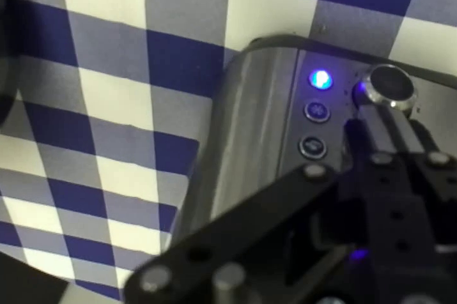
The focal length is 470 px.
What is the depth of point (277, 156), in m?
0.184
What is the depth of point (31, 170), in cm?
36.0
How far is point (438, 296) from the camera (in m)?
0.074
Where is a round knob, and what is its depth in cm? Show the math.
Pixel: (385, 85)
Opposite edges: (361, 79), (416, 92)
Apparent size = √((416 − 361)² + (92 − 79)²) = 57 px
Real size ≈ 2.4 cm
Depth = focal length × real size ÷ apparent size = 470 × 2.4 ÷ 57 = 19.8 cm
